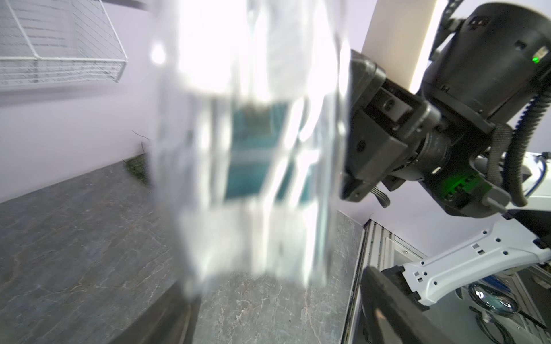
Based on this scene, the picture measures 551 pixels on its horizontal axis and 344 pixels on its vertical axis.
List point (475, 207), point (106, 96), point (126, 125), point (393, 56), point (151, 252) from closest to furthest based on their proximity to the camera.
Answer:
point (393, 56) → point (475, 207) → point (151, 252) → point (106, 96) → point (126, 125)

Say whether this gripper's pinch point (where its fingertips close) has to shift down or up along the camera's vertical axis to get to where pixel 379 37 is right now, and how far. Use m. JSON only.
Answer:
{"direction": "up", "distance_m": 0.120}

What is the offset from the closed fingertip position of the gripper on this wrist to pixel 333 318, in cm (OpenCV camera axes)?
(12.2, 25.9, 33.4)

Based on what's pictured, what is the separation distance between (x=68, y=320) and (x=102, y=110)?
0.421 metres

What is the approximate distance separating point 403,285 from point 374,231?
0.331 metres

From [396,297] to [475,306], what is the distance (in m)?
0.810

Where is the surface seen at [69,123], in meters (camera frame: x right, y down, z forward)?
(-0.486, -0.101, 0.451)

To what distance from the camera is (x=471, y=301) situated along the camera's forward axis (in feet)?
1.909

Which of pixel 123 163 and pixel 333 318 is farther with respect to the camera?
pixel 123 163

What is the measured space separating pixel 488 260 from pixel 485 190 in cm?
26.7

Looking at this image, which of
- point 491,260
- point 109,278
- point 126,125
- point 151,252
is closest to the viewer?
point 491,260

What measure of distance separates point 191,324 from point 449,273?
0.423 meters

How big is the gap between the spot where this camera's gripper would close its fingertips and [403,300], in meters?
0.052

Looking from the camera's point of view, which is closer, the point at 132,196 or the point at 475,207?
the point at 475,207

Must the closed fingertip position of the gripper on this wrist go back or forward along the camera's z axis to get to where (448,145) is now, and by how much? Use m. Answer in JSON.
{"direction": "forward", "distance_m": 0.057}

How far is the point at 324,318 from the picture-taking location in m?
0.425

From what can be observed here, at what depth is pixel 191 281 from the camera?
89 mm

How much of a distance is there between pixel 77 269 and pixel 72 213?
130 millimetres

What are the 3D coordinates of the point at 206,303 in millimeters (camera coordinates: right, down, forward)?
(-139, 244, 376)

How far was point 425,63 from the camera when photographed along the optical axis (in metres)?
0.096

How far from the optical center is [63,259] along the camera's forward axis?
14.04 inches

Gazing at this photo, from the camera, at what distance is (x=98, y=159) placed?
52.6 centimetres

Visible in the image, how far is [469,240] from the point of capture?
325mm

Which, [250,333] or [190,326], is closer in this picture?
[190,326]

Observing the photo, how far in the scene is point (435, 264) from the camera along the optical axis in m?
0.347

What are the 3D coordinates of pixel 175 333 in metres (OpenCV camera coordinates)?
(-0.040, 0.060, 0.076)

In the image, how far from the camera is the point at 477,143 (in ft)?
0.466
